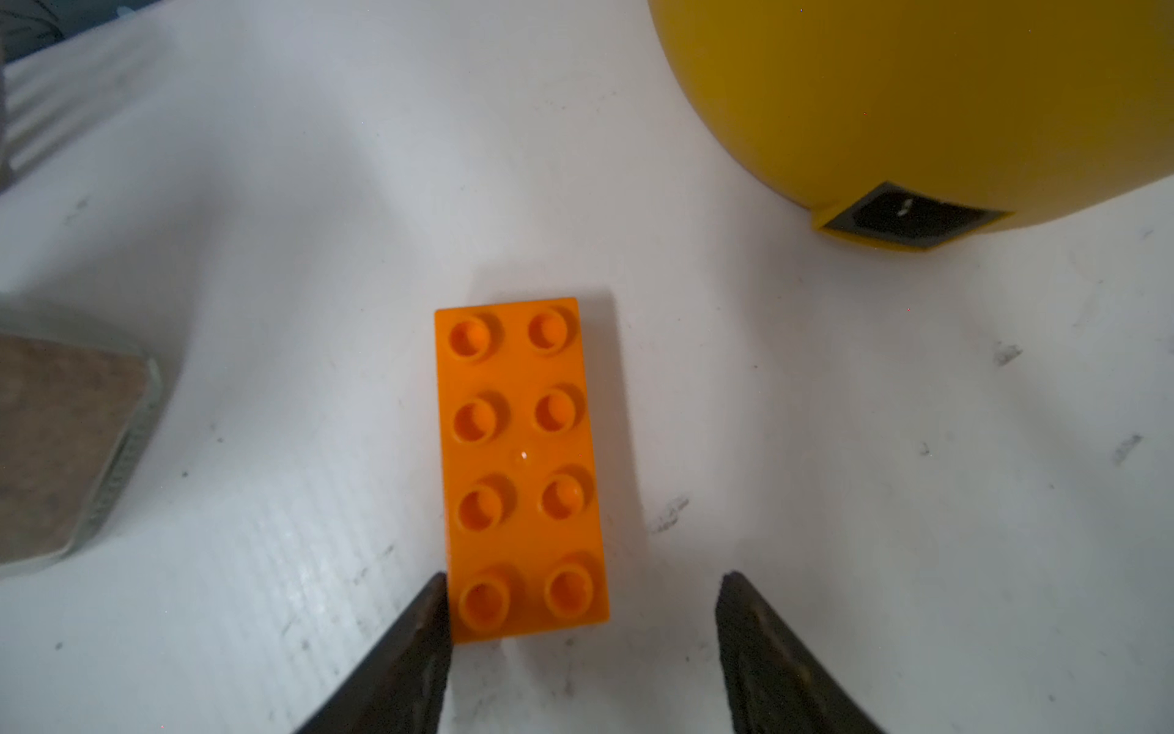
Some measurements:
Checking: how far is the yellow pot from my camera right now?
Options: 155 mm | 77 mm

77 mm

In the real world, how wide is the orange lego brick?
Options: 64 mm | 7 mm | 31 mm | 15 mm

31 mm

If you stretched a string from the yellow pot @ (891, 96) straight to the orange lego brick @ (524, 463), how long would it be?
Options: 169 mm | 97 mm | 295 mm

97 mm

